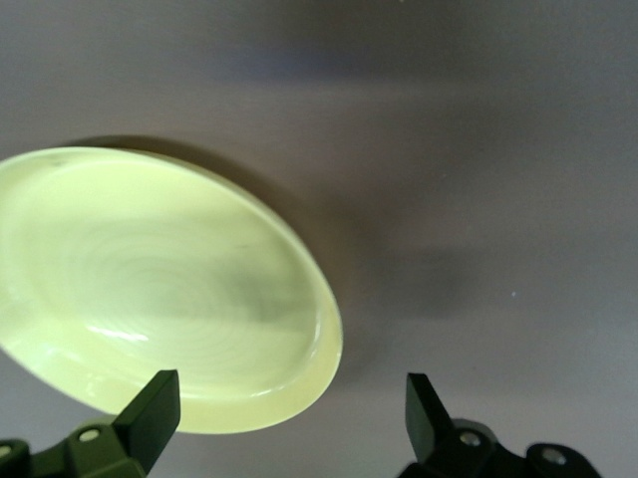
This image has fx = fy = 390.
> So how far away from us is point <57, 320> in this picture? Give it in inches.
about 8.4 in
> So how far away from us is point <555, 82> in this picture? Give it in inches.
about 5.1 in
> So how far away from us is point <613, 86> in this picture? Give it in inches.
about 5.0 in
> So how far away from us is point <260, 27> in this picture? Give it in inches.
about 5.0 in
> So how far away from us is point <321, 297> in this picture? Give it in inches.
about 7.1 in
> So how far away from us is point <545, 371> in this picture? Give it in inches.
about 8.2 in
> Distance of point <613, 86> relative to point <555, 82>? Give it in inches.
about 0.7 in
